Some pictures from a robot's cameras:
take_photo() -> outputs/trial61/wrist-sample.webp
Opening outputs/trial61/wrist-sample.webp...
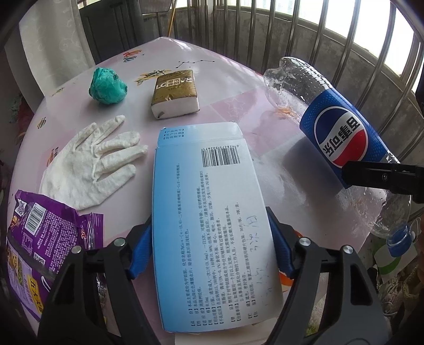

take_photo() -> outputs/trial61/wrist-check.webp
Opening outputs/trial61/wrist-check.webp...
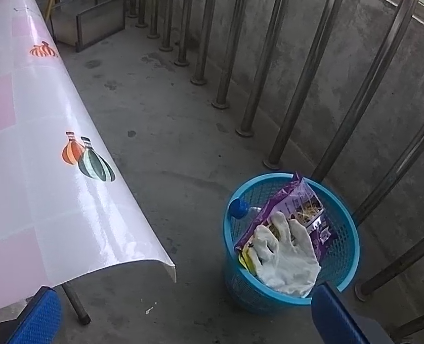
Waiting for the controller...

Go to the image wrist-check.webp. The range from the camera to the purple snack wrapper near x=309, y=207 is 53.3 cm.
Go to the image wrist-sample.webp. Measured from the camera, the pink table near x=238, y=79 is 23.1 cm away.
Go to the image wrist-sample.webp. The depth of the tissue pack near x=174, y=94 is 16.5 cm.
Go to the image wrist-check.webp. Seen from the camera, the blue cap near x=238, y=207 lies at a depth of 50.0 cm.
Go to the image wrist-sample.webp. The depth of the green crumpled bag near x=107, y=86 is 17.1 cm.
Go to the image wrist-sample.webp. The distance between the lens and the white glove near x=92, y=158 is 14.8 cm.
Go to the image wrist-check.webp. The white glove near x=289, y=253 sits 50.4 cm from the camera.
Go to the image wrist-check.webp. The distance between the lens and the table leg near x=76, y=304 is 52.7 cm.
